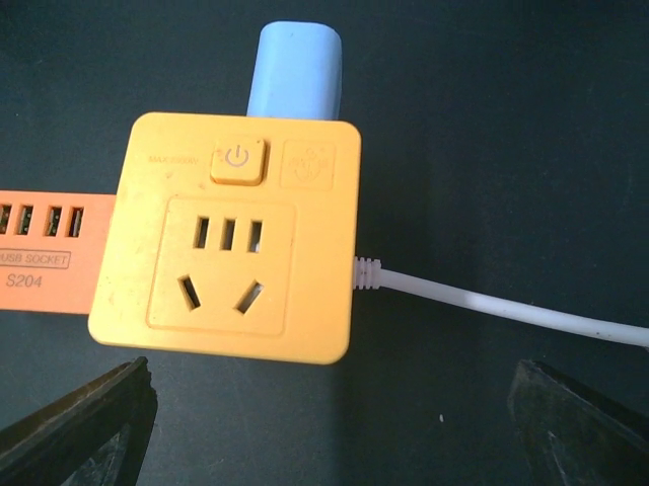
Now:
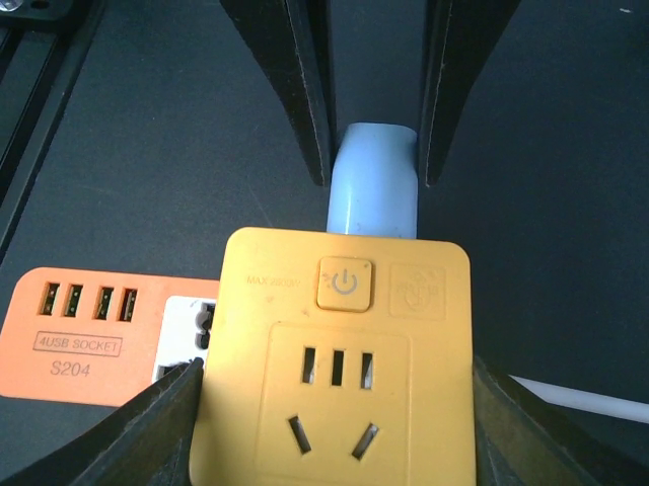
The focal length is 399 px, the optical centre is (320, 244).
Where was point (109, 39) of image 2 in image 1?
out of view
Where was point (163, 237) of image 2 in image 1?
hidden
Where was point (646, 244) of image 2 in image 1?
[516, 176]
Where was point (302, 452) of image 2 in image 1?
moved
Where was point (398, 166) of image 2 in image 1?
moved
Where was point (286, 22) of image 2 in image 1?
moved
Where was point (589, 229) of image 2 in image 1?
[459, 168]
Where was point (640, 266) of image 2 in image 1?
[510, 200]
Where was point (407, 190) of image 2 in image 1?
moved
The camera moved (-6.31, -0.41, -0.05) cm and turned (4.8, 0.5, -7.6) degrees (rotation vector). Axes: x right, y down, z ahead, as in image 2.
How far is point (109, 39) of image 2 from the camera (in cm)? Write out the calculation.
In image 1: out of view, so can't triangulate
Depth ~ 23.2 cm
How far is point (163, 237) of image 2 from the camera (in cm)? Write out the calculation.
In image 1: hidden, so can't triangulate
Depth ~ 19.2 cm
